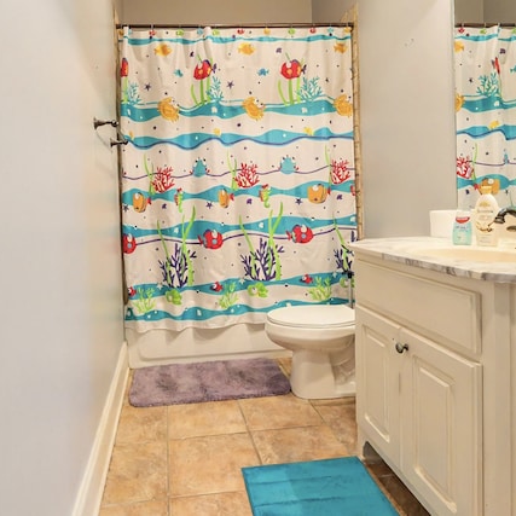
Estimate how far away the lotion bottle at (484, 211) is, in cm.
211.7
